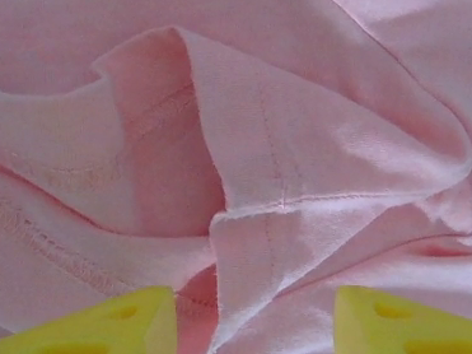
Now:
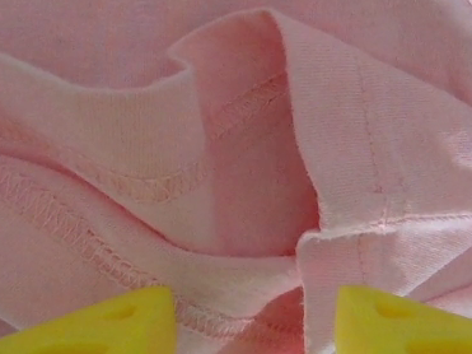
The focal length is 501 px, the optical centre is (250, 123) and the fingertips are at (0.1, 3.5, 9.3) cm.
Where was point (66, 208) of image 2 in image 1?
[5, 201]
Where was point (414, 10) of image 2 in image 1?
[303, 24]
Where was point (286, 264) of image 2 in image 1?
[201, 242]
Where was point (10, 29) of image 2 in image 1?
out of view
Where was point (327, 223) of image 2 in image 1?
[231, 204]
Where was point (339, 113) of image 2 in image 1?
[240, 112]
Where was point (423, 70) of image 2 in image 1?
[313, 74]
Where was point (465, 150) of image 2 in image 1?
[351, 140]
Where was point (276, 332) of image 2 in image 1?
[195, 303]
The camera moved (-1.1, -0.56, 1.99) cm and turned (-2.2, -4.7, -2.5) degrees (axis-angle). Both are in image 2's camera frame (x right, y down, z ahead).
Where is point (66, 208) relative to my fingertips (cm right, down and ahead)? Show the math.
Match in image 1: (5, 201)
Lens distortion: small
With the camera's turn undone = (5, 201) rotated by (2.2, 4.7, 2.5) degrees = (52, 170)
Parallax in y = 170 - 208 = -38 px
Pixels from centre = 170 - 123 = 47 px
Depth = (focal length * move down - pixels from centre * move ahead) / parallax = (501 * (-0.56) - 47 * 1.99) / (-38) = (-280.56 - 93.53) / (-38) = -374.09 / (-38) = 9.8 cm
Right of the camera = (x - centre x) * depth / focal length = (66 - 250) * 9.8 / 501 = -3.6 cm
Down from the camera = (y - centre y) * depth / focal length = (208 - 123) * 9.8 / 501 = 1.7 cm
From the fingertips = (right, down, depth) - fingertips = (-3.6, 1.7, 9.8) - (0.1, 3.5, 9.3) = (-3.7, -1.8, 0.5) cm
If I closed now, would that point be between the fingertips? maybe
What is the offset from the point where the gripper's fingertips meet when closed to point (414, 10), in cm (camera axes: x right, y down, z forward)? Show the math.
Match in image 1: (303, 24)
Lens distortion: small
With the camera's turn undone = (303, 24) rotated by (2.2, 4.7, 2.5) degrees = (350, 6)
Parallax in x = 350 - 414 = -64 px
Pixels from centre = 350 - 250 = 100 px
Depth = (focal length * move right - pixels from centre * move ahead) / parallax = (501 * (-1.1) - 100 * 1.99) / (-64) = (-551.1 - 199) / (-64) = -750.1 / (-64) = 11.7 cm
Right of the camera = (x - centre x) * depth / focal length = (414 - 250) * 11.7 / 501 = 3.8 cm
Down from the camera = (y - centre y) * depth / focal length = (10 - 123) * 11.7 / 501 = -2.6 cm
From the fingertips = (right, down, depth) - fingertips = (3.8, -2.6, 11.7) - (0.1, 3.5, 9.3) = (3.7, -6.1, 2.4) cm
If I closed now, would that point be between the fingertips? no
